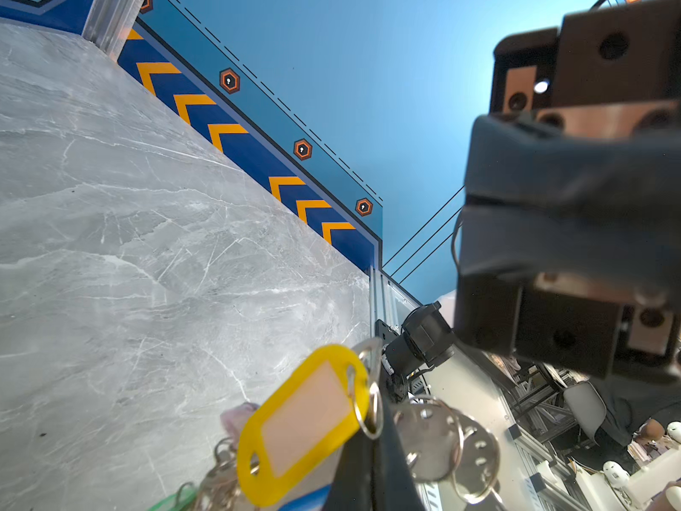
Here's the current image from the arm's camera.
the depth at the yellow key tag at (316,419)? 81 mm
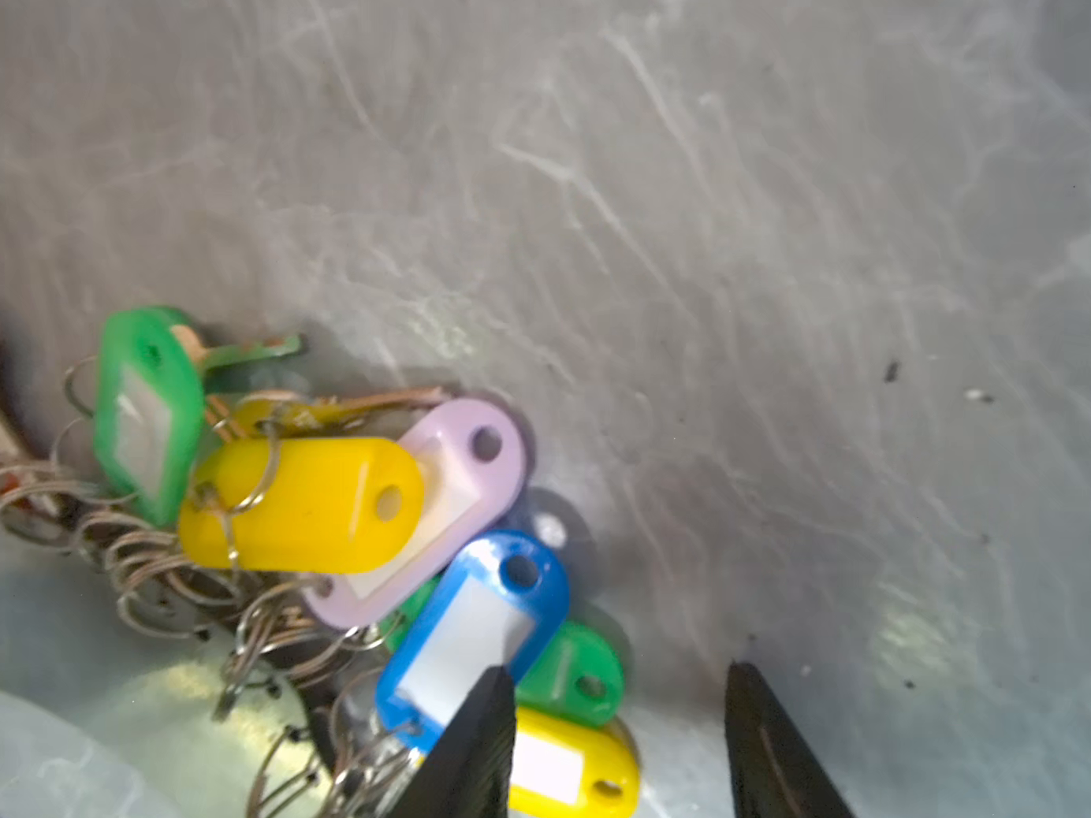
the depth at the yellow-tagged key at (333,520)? 93 mm
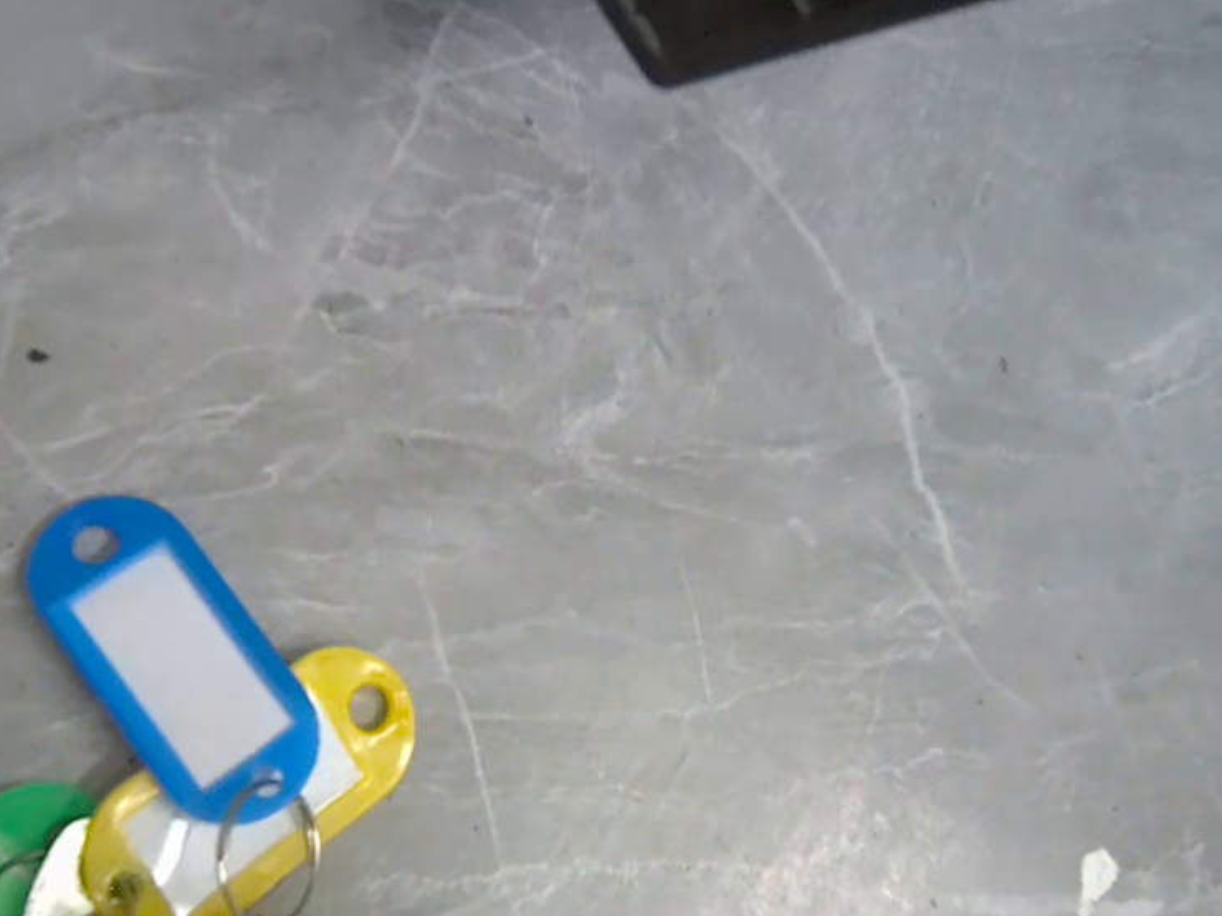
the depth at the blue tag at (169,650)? 151 mm
